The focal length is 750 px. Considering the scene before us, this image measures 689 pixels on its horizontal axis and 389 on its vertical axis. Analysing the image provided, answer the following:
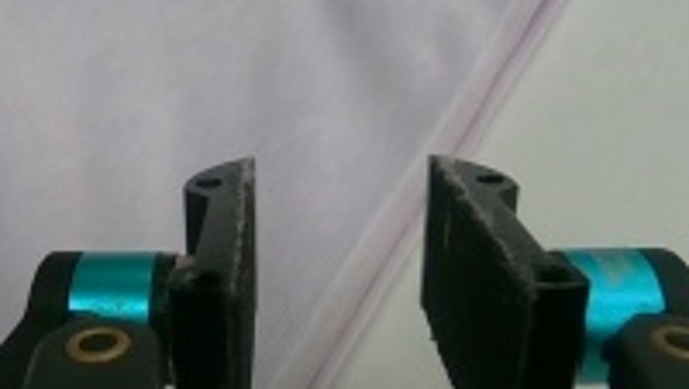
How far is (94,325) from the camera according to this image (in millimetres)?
70

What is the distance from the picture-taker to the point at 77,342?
0.07 m

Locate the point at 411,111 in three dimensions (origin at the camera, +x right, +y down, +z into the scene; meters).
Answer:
(0.016, -0.020, 0.183)

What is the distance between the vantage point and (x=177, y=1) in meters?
0.21

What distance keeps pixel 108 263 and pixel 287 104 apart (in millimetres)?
109

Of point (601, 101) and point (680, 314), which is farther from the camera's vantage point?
point (601, 101)

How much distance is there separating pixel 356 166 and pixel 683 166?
0.232 ft

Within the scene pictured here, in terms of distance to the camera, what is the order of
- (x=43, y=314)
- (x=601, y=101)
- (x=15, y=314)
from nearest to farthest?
(x=43, y=314) < (x=15, y=314) < (x=601, y=101)

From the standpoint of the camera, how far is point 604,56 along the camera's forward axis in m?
0.19

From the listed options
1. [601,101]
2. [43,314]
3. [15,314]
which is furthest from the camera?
[601,101]

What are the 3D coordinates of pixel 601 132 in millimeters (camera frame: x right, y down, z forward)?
(58, -14, 178)

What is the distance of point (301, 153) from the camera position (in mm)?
177

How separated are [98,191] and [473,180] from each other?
10.6cm

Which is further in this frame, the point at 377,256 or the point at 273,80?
the point at 273,80

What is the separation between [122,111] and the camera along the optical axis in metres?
0.19

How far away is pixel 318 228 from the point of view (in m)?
0.16

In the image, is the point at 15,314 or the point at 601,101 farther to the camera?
the point at 601,101

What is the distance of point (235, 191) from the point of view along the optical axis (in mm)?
91

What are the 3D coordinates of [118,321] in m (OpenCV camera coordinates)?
(-0.022, 0.012, 0.071)

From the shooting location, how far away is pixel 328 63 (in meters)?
0.19

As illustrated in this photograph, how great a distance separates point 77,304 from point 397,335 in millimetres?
83

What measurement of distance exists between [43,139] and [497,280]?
13.9 cm

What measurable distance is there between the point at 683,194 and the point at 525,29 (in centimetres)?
5.9
